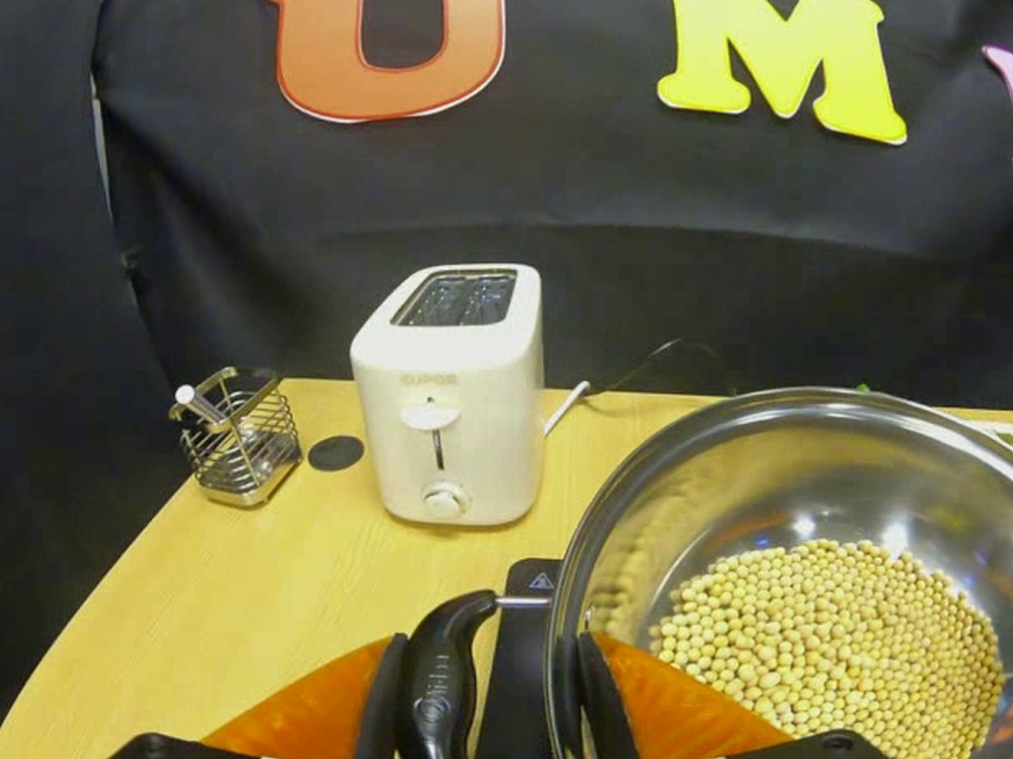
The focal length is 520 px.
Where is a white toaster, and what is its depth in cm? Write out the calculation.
Pixel: (452, 337)
Opposite edges: (360, 398), (541, 393)
Size in the image = √((541 - 360)² + (398 - 393)²) = 181 px
Actual size ≈ 11.4 cm
Depth = focal length · actual size / size in the image = 520 · 11.4 / 181 = 32.8 cm
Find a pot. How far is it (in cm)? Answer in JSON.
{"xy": [794, 463], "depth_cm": 21.5}
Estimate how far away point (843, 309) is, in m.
0.55
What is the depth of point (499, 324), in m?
0.33
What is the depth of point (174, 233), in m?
0.53
